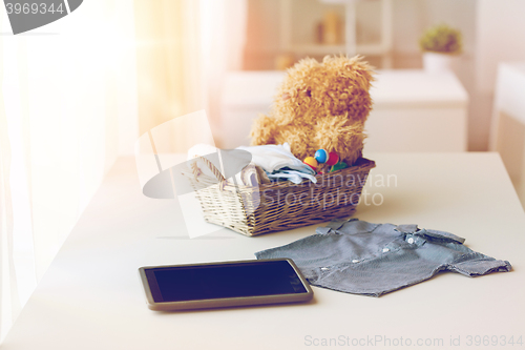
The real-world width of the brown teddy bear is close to 6.6 inches.
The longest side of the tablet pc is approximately 7.4 inches.
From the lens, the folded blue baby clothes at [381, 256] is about 41.4 inches away.
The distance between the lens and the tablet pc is 38.3 inches.
